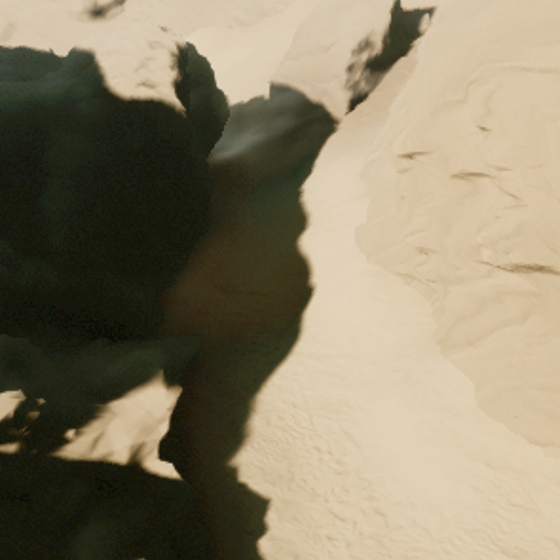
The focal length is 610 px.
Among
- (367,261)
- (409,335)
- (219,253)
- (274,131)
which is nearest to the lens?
(409,335)

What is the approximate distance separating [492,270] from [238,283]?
1373 centimetres

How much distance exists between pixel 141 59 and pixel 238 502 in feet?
75.5

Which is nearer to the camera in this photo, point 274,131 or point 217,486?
point 217,486

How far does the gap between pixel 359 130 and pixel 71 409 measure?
83.2 feet

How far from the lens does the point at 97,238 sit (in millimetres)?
29196

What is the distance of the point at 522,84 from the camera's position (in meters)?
14.8

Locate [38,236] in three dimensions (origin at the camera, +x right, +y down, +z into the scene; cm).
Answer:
(-1246, -226, 2980)

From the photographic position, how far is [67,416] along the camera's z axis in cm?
1899

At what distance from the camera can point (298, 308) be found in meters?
27.5

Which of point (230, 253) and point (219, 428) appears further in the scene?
point (230, 253)

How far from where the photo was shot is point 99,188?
95.0 ft

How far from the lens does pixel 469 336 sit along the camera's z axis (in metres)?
19.7

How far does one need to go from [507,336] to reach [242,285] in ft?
46.0

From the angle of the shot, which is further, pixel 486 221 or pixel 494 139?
pixel 486 221

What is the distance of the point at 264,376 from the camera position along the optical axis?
24.9 metres

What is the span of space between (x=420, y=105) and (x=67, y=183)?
1848cm

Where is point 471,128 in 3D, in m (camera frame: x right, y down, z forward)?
(4.85, -3.96, 16.58)

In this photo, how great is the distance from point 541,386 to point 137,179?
20119mm

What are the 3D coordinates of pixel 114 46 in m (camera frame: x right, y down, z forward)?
(-9.01, -12.59, 31.73)

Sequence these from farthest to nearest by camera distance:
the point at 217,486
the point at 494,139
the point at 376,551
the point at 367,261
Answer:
the point at 367,261
the point at 217,486
the point at 376,551
the point at 494,139

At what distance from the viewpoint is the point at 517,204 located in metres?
16.8

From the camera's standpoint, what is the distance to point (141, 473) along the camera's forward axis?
18.7 metres
